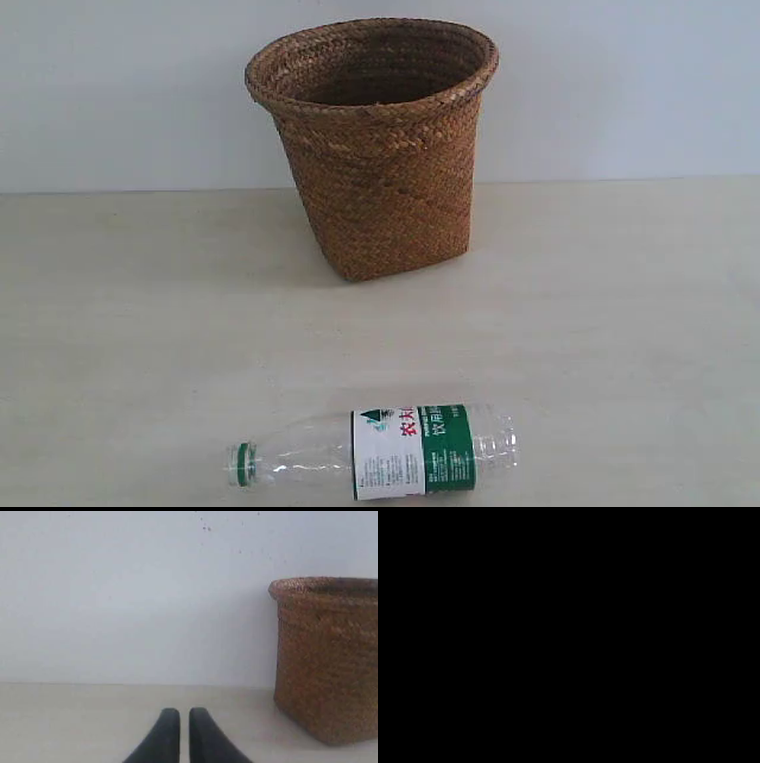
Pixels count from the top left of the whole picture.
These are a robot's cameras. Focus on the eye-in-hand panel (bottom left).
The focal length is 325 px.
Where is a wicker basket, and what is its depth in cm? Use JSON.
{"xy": [339, 657], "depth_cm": 45.9}
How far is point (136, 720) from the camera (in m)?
0.578
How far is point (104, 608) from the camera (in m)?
0.652
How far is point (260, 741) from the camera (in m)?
0.530
